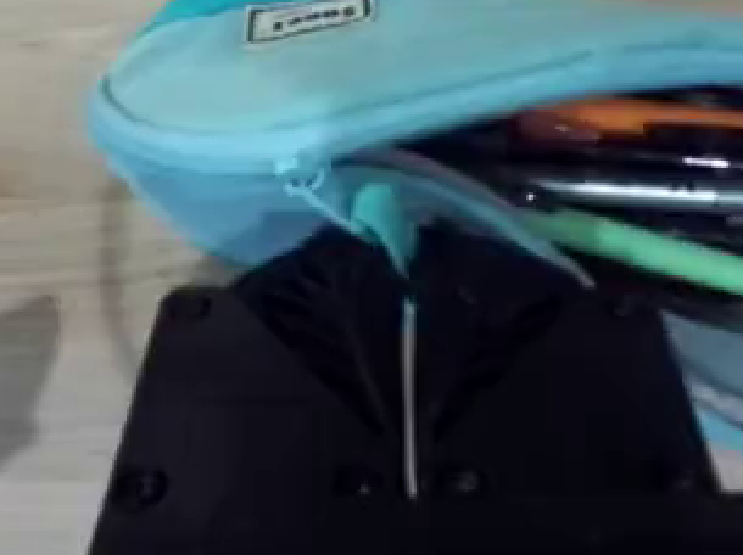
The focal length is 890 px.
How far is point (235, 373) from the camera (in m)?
0.13
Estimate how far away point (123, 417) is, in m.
0.28
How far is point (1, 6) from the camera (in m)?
0.27
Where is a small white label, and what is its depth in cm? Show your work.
Position in the image: (308, 15)
Opposite edges: (248, 25), (373, 9)
Apparent size = √((373 − 248)² + (25 − 9)²) = 126 px
Physical size ≈ 3.3 cm
Depth = focal length × physical size / apparent size = 890 × 3.3 / 126 = 23.3 cm
